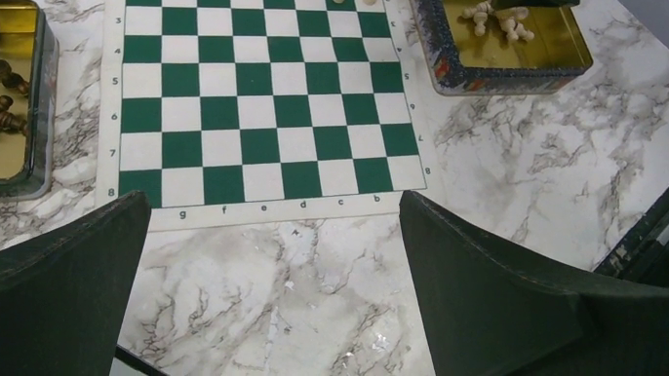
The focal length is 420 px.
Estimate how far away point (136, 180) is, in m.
0.380
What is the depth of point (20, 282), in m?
0.078
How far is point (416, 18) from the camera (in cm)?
51.1
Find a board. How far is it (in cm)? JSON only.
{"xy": [264, 112], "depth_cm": 42.8}
